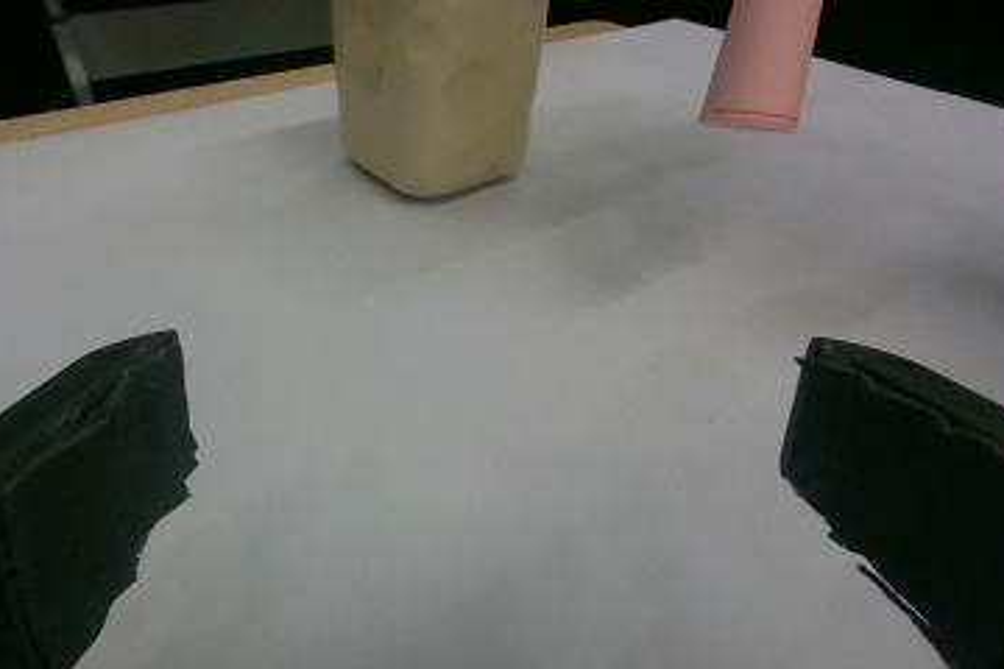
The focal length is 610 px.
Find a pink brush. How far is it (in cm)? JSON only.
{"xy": [762, 59], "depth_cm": 19.9}
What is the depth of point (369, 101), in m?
0.291
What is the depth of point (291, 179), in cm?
32.5
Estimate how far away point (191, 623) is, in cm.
14.8
